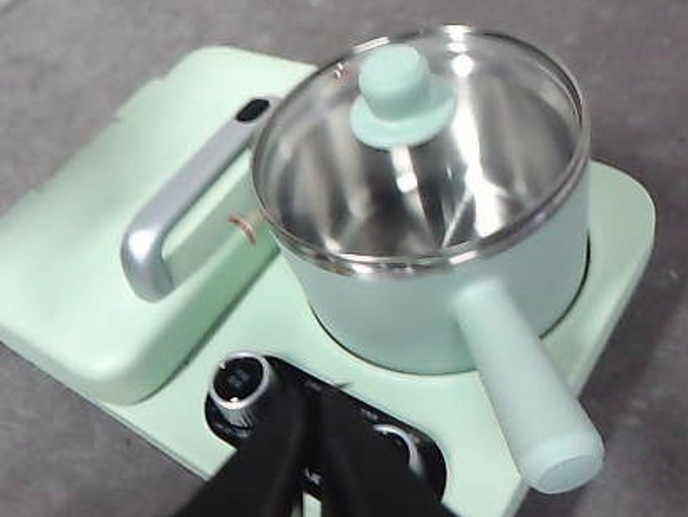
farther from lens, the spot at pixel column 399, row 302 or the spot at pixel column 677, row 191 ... the spot at pixel column 677, row 191
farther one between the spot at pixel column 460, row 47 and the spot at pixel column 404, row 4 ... the spot at pixel column 404, row 4
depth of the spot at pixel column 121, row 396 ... 40.2 centimetres
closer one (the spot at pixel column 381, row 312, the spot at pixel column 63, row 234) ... the spot at pixel column 381, row 312
